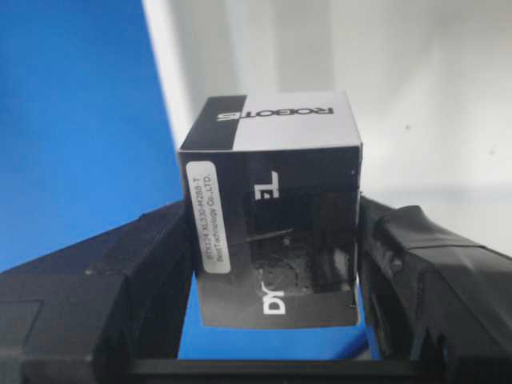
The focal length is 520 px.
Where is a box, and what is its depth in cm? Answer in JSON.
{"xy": [270, 162], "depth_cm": 12.8}
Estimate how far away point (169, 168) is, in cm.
26.0
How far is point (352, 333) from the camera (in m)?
0.29
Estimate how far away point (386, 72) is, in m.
0.22
